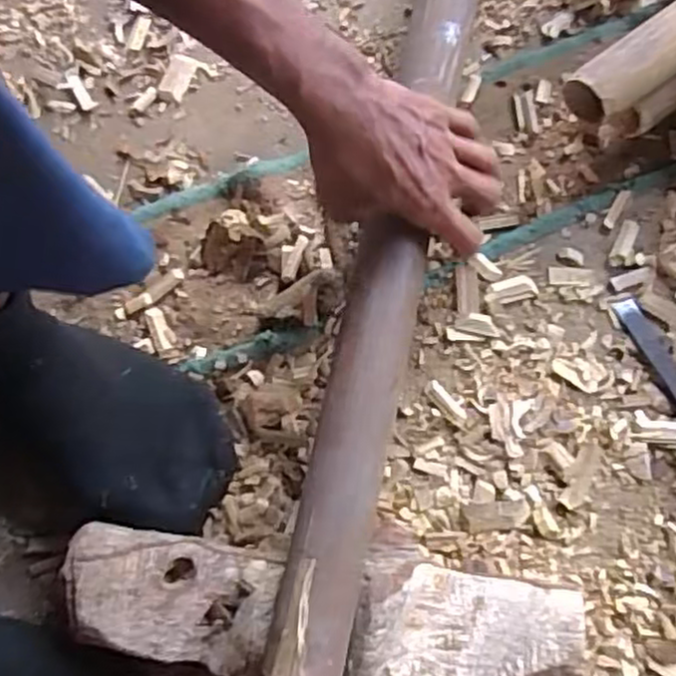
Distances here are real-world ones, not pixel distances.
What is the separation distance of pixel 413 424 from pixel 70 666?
0.275 m

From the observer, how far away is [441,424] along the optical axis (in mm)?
554

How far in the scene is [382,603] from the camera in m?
0.478

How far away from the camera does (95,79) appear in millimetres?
613

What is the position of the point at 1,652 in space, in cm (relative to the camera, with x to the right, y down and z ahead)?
(-20.9, 19.3, 50.7)

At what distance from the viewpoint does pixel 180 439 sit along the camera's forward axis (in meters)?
0.524

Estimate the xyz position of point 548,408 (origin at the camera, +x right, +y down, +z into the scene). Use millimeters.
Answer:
(161, 50, 547)

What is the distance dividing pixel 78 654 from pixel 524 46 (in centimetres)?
57.3

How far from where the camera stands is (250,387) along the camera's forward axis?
55.6cm

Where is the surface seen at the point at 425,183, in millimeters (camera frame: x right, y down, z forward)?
(59, -102, 462)

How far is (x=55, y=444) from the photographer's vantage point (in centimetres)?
51.6

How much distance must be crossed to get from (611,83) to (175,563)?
1.435 ft

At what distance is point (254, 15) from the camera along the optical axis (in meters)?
0.377

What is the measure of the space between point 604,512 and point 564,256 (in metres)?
0.195

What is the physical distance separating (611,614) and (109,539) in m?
0.344

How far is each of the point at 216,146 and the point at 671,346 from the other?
40.0 cm

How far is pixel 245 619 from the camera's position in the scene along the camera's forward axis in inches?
19.07

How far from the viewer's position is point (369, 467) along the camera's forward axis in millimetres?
473
